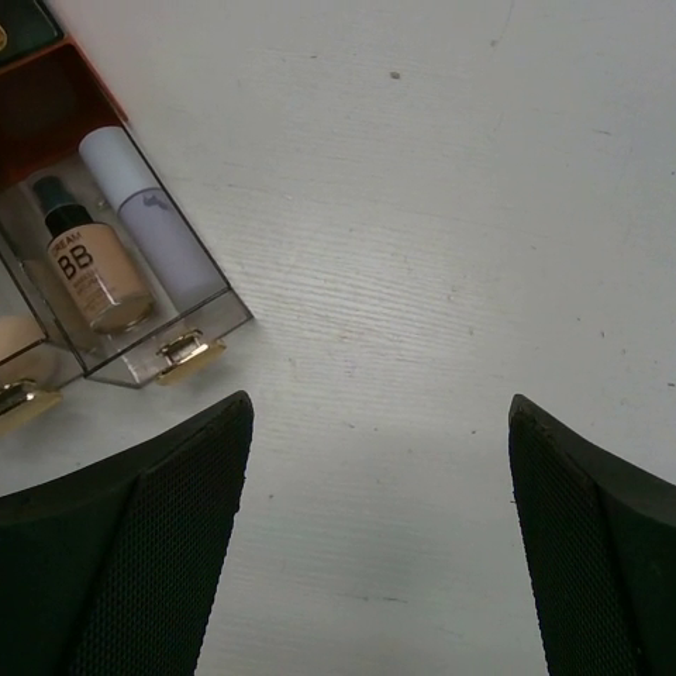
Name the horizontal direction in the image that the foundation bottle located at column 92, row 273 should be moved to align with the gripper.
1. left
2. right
2
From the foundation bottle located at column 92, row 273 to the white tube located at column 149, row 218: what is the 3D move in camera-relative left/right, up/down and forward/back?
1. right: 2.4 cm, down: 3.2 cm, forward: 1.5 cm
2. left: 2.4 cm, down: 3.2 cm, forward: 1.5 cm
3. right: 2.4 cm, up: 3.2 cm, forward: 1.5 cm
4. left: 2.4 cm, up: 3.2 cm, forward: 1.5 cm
3
